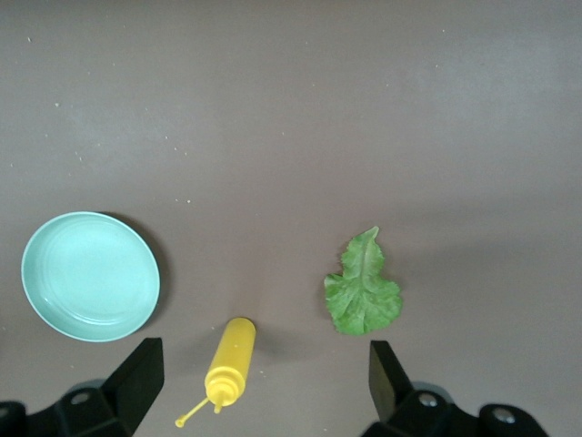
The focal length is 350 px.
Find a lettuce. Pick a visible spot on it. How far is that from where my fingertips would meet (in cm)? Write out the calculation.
Where the fingertips would meet: at (270, 348), depth ≈ 16.4 cm
Lettuce: at (363, 297), depth ≈ 53.6 cm
Forward = object depth − fingertip depth = 53.6 − 16.4 = 37.2 cm
Right of the fingertips ≈ 11.7 cm
Down from the fingertips ≈ 5.8 cm
Distance = √(forward² + right² + down²) = √(37.2² + 11.7² + 5.8²) = 39.4 cm
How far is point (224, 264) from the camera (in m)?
0.533
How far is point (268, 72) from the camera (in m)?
0.483
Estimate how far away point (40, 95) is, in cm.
48.6
